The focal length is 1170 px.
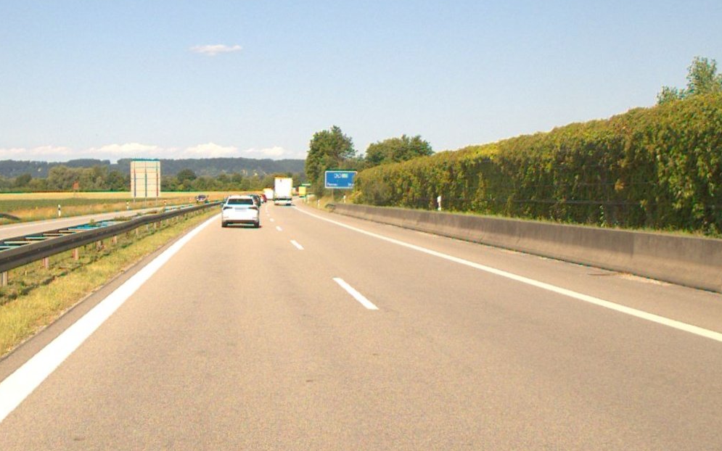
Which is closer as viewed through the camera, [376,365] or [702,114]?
[376,365]

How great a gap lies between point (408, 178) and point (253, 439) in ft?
205

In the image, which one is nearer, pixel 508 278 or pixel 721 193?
pixel 508 278

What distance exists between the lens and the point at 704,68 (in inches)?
1503

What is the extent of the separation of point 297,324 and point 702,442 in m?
7.13

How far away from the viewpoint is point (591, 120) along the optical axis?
112 feet

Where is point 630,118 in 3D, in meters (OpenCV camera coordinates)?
(6.88, -2.62, 30.66)

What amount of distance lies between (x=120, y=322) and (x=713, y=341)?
269 inches

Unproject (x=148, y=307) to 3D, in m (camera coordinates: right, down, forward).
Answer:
(-2.95, 1.09, 16.09)

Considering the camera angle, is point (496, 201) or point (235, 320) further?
point (496, 201)

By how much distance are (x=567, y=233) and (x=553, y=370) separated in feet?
65.2

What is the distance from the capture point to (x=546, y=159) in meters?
38.3

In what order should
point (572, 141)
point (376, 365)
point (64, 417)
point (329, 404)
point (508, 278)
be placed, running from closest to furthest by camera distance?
point (64, 417) → point (329, 404) → point (376, 365) → point (508, 278) → point (572, 141)

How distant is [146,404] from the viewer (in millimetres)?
8811

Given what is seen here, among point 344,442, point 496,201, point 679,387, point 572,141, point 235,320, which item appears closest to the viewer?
point 344,442

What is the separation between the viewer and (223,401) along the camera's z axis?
9.05 meters

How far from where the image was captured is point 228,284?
20.2 m

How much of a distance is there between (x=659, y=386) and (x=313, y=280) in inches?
444

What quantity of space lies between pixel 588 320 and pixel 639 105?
16418mm

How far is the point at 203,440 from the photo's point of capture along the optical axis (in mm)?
7557

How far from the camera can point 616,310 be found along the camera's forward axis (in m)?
16.6

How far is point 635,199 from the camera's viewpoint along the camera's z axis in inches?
1199

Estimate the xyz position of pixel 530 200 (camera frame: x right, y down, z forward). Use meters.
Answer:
(5.85, -0.84, 41.35)
